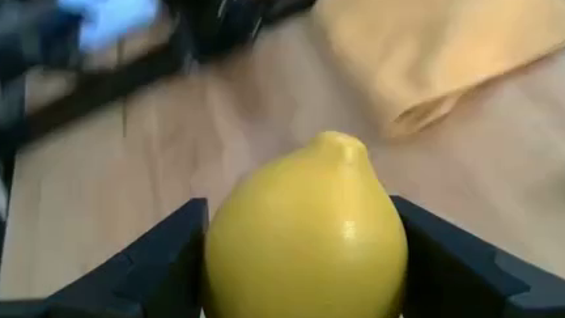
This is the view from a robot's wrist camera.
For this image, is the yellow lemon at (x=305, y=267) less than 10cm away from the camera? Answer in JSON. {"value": true}
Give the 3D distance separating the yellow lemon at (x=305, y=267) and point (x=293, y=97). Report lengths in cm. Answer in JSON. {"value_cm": 44.9}
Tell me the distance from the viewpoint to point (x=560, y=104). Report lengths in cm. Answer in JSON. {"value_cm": 41.0}
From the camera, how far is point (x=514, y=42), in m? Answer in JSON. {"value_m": 0.439}
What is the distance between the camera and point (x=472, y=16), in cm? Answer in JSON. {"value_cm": 45.0}
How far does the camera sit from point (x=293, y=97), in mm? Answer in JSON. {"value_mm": 517}
